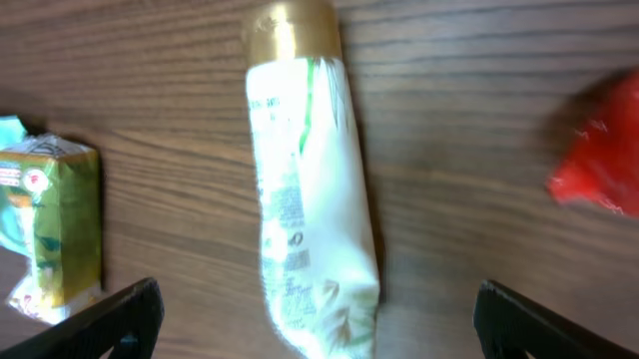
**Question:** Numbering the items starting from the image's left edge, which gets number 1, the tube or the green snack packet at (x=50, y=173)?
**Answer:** the green snack packet

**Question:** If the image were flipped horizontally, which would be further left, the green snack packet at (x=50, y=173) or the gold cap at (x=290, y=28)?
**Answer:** the gold cap

